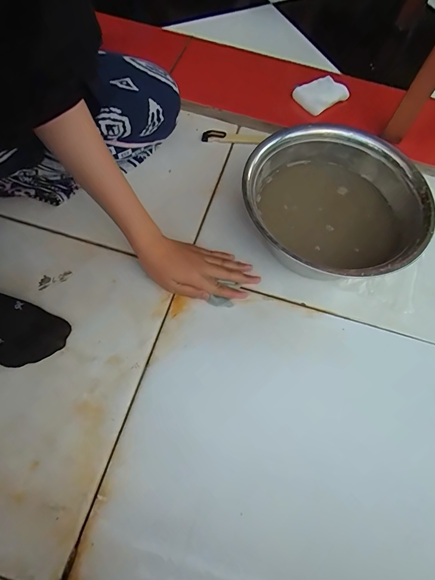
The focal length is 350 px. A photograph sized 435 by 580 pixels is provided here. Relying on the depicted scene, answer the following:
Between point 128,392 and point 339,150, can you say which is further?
point 339,150

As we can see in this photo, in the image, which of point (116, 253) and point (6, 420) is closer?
point (6, 420)

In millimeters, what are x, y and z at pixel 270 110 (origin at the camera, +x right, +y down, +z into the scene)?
(138, -472, 912)

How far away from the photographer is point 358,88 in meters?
0.729

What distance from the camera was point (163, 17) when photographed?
936 mm

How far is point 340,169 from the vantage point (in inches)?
22.48

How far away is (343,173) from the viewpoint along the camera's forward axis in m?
0.571

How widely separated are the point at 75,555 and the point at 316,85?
0.819 meters

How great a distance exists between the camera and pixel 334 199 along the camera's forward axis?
552mm

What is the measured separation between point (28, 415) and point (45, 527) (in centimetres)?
12.2

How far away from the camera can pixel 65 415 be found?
421 mm

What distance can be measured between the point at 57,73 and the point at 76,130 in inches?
2.68

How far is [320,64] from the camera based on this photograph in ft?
2.478

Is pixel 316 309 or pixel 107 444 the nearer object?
pixel 107 444

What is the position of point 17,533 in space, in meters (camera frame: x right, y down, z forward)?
(-0.213, 0.258, 0.365)

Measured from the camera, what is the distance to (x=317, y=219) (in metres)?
0.540

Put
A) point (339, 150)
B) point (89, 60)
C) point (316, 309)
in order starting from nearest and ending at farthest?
point (89, 60) < point (316, 309) < point (339, 150)

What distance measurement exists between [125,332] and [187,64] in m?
0.873

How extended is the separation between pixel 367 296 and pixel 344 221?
121 millimetres

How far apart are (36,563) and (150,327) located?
0.278m

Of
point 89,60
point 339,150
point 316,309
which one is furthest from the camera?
point 339,150

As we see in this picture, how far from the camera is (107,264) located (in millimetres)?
514

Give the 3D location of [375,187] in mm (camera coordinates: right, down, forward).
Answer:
(257, -167, 564)
